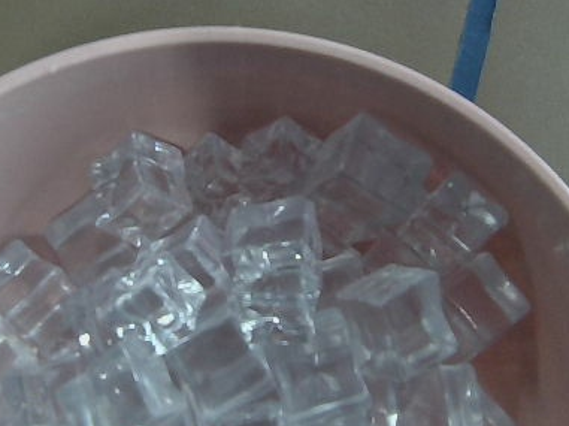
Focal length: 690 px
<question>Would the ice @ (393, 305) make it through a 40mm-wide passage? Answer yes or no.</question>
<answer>Yes.</answer>
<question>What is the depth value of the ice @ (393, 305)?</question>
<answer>About 186mm.</answer>
